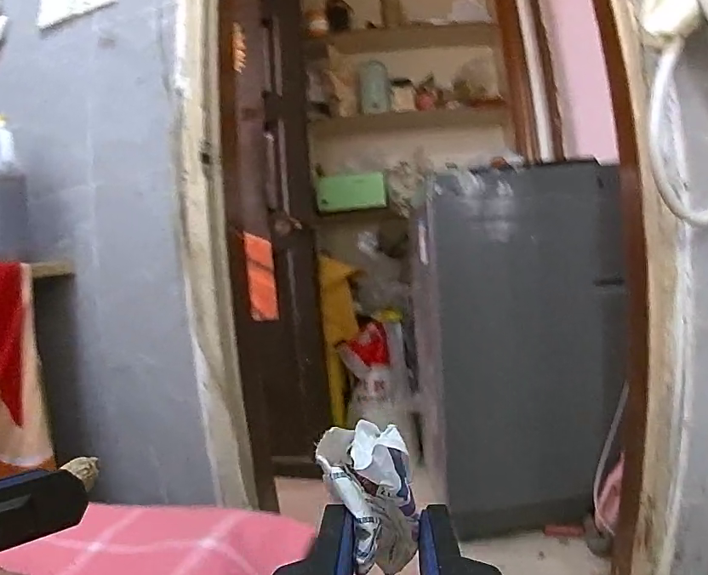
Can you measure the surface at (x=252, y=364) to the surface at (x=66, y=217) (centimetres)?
41.4cm
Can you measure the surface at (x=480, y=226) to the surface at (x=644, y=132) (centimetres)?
43.4cm
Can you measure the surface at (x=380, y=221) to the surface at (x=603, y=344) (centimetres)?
97.1cm
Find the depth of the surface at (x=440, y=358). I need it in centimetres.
112.7cm
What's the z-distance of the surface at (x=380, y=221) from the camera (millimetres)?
1849mm
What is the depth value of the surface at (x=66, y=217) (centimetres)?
78.1cm
